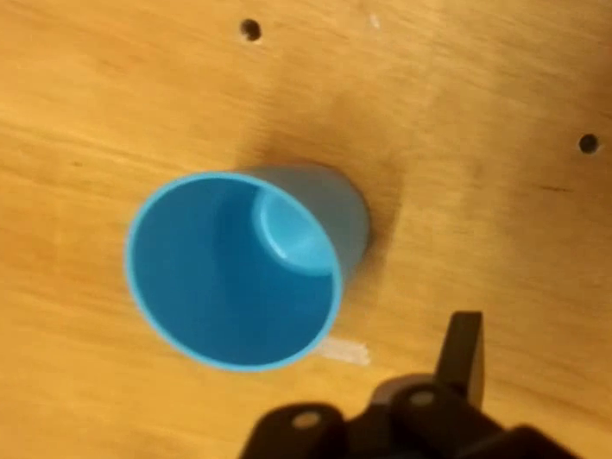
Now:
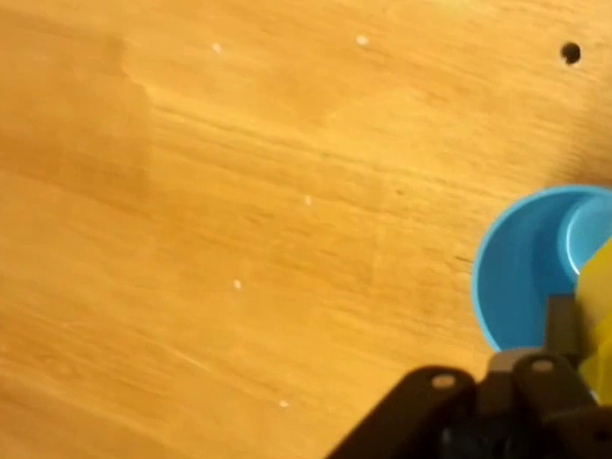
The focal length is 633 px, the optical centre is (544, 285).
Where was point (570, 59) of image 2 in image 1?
[251, 35]
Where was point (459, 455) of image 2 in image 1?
on the gripper
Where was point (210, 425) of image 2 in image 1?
out of view
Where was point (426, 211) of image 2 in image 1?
[110, 184]
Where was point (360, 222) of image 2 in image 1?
[33, 194]
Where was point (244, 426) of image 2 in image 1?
out of view
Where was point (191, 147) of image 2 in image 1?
out of view
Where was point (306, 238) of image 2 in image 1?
out of view
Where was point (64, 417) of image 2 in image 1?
out of view
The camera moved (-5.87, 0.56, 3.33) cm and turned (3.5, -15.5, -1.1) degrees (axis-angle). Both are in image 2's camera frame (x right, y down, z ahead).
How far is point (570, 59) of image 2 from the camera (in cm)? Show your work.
Match in image 1: (251, 35)
Lens distortion: small
Without the rotation = (251, 35) rotated by (-3.5, 15.5, 1.1) degrees = (448, 93)
Disparity in x = 448 - 570 = -122 px
Pixels from centre = 448 - 544 = -96 px
Depth = (focal length * move right - pixels from centre * move ahead) / disparity = (633 * (-5.87) - (-96) * 3.33) / (-122) = (-3715.71 - (-319.68)) / (-122) = -3396.03 / (-122) = 27.8 cm
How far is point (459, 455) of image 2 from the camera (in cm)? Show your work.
Match in image 1: it moves with the camera, so can't triangulate
Estimated depth ≈ 11.3 cm
